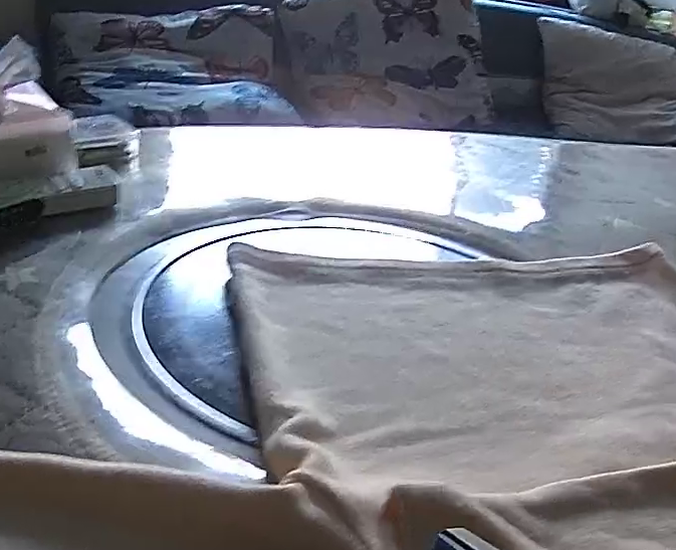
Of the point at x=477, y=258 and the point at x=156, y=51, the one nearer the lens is the point at x=477, y=258.
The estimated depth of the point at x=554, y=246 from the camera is 50 cm.
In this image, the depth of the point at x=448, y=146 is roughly 69 cm.
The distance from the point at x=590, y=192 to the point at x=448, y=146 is 14 cm.
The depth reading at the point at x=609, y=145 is 80 cm.
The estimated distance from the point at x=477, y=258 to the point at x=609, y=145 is 43 cm.
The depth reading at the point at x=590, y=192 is 63 cm.
